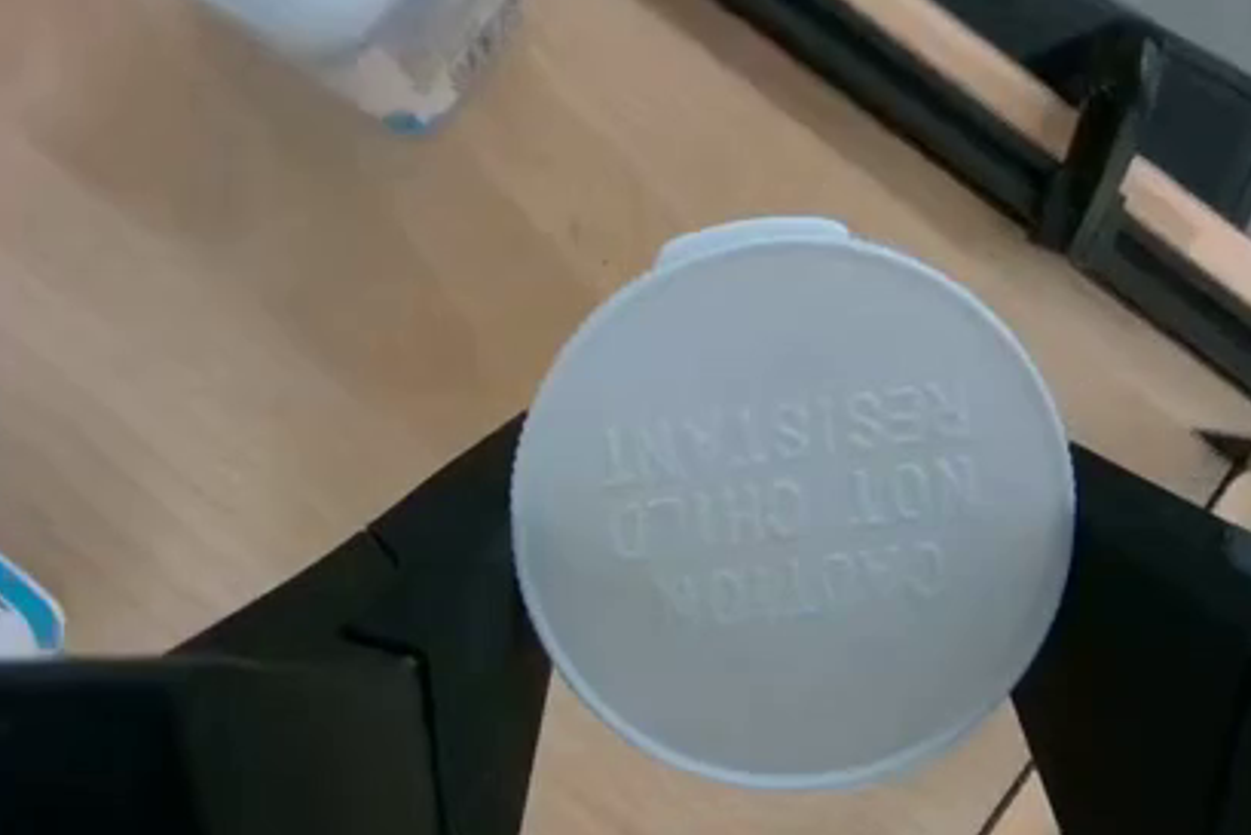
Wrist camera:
how wide would u say the white cap near 793,487 is
I need it in inches. Digits only. 1.8
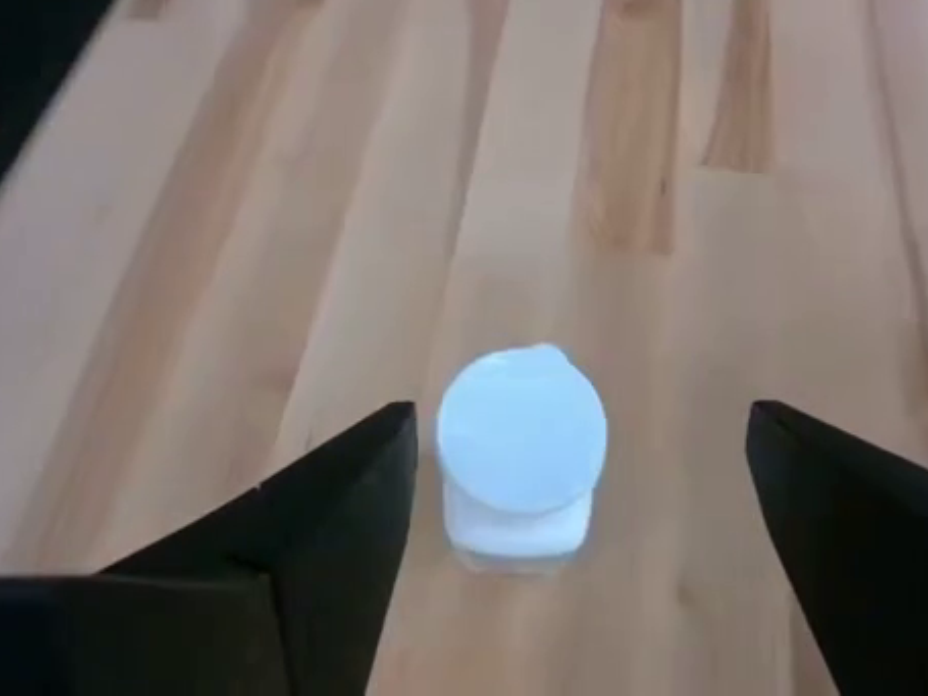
how wide would u say the white bottle near 521,419 is
I need it in inches. Digits only. 1.4
